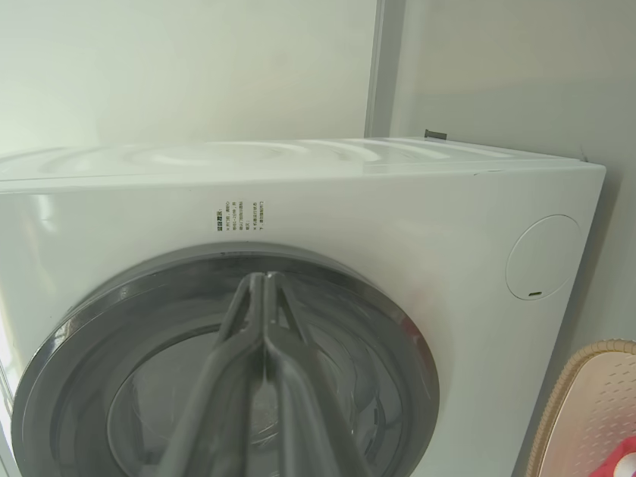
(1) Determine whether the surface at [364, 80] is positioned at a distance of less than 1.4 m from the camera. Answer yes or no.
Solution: Yes.
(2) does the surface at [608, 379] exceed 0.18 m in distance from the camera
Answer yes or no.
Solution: Yes.
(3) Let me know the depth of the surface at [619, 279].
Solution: About 0.497 m.
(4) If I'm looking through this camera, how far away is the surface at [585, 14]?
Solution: About 0.545 m.
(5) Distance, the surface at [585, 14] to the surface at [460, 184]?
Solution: About 0.330 m.
